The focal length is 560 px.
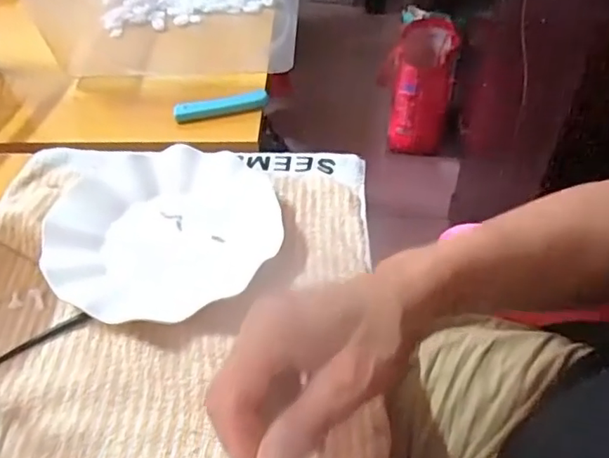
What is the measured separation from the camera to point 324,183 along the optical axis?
0.508 meters

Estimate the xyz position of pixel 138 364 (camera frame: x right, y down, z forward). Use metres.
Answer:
(-0.115, 0.093, 0.388)

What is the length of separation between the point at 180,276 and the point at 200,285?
2.5 cm

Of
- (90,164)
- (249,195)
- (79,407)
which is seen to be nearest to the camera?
(79,407)

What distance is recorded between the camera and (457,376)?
0.430 metres

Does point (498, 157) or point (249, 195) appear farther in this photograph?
point (498, 157)

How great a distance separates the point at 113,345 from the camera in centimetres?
40.0

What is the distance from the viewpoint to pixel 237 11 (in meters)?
0.754

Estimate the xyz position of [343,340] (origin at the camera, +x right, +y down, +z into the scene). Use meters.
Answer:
(0.019, 0.054, 0.273)

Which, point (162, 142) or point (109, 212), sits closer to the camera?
point (109, 212)

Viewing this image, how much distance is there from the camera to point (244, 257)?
432mm

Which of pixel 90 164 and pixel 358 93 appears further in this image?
pixel 358 93

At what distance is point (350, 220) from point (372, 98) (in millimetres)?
1160

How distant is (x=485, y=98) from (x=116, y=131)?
2.822 feet

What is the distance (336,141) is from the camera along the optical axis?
1.539 meters

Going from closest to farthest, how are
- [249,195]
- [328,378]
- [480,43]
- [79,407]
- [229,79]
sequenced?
[328,378]
[79,407]
[249,195]
[229,79]
[480,43]

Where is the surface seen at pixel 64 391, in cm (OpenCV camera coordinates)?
(-16.2, 11.0, 38.0)

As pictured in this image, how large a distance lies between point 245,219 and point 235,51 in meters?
0.319

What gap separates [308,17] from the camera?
1.646 m

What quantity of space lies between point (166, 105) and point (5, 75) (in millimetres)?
228

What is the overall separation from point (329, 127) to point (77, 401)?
47.91 inches

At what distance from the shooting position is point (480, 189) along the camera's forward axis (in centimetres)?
133.1

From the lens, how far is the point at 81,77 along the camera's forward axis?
64.1 cm
